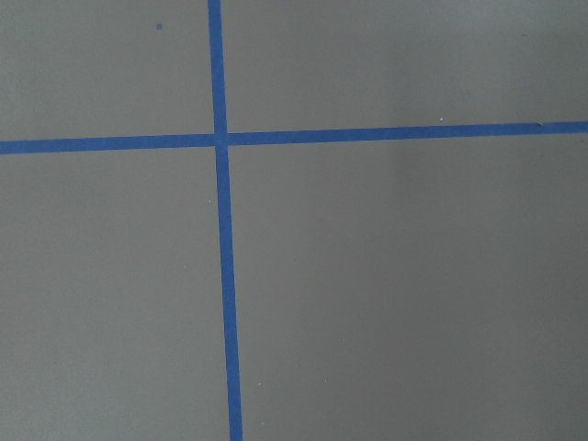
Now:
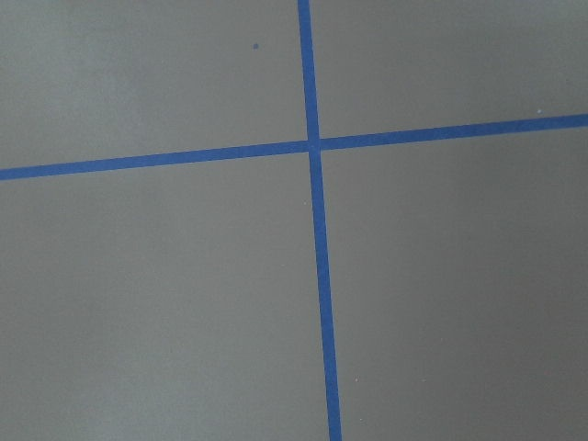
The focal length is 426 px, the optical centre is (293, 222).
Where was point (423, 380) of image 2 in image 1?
[325, 381]
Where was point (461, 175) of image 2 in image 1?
[368, 177]
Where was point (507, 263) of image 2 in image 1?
[407, 265]
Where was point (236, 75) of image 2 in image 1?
[136, 57]
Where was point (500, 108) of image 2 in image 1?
[406, 114]
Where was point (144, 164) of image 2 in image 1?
[24, 151]
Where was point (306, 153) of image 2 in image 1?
[212, 148]
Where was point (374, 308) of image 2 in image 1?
[279, 310]
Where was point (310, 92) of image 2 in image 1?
[217, 82]
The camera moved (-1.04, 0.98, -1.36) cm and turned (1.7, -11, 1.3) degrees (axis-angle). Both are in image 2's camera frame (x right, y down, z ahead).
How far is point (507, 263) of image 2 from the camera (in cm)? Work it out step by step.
Same point in image 1: (407, 265)
Lens distortion: small
Corrected for the turn = (407, 265) rotated by (-1.7, 11, -1.3) degrees = (502, 278)
Disparity in y = 278 - 263 = 15 px
Pixels from centre = 278 - 222 = 56 px
Depth = (focal length * move down - pixels from centre * move ahead) / disparity = (426 * 0.98 - 56 * (-1.36)) / 15 = (417.48 - (-76.16)) / 15 = 493.64 / 15 = 32.9 cm
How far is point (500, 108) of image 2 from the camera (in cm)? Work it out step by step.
Same point in image 1: (406, 114)
Lens distortion: small
Corrected for the turn = (406, 114) rotated by (-1.7, 11, -1.3) degrees = (496, 116)
Disparity in y = 116 - 108 = 8 px, too small to triangulate
Depth: about 33.9 cm
